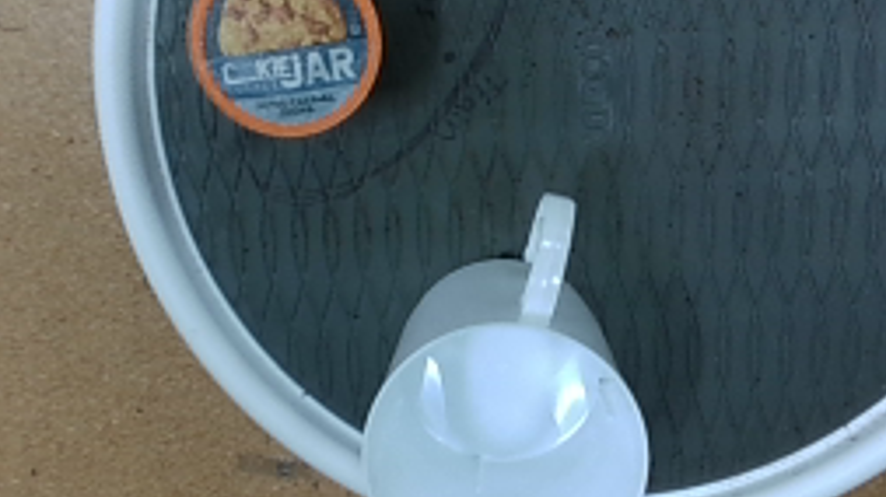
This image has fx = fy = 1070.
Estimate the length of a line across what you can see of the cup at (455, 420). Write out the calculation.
Physical size ~ 6.7 cm
Opposite edges: (362, 451), (615, 369)
Size in the image = sqrt((615 - 362)**2 + (451 - 369)**2) = 266 px
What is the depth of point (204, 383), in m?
0.549
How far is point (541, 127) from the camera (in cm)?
33.1
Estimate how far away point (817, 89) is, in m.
0.323
